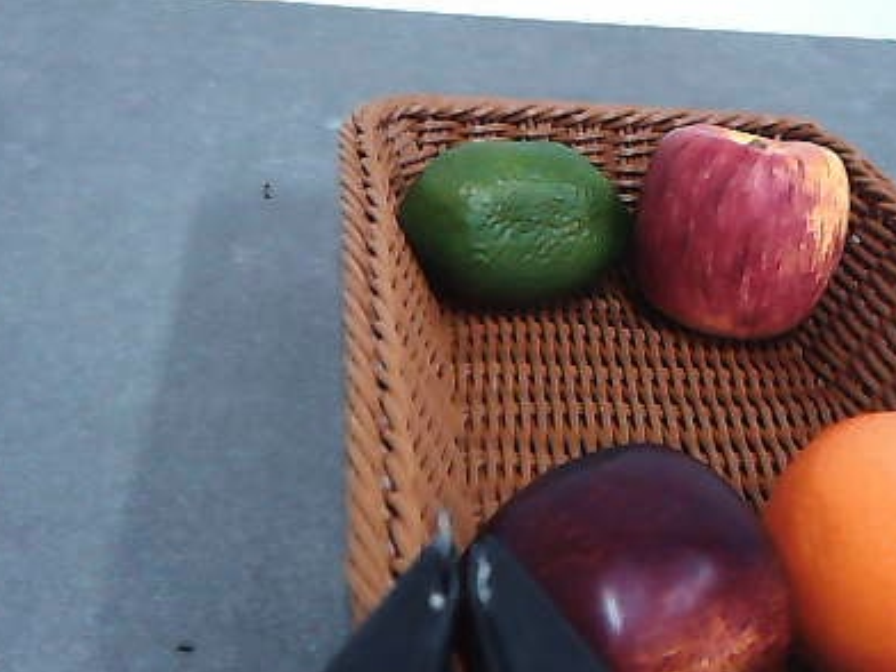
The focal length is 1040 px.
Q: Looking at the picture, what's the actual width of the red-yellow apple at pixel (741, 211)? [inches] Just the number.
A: 2.6
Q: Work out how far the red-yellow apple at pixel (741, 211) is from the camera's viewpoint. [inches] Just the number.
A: 13.0
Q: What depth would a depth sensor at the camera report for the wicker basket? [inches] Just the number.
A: 12.9
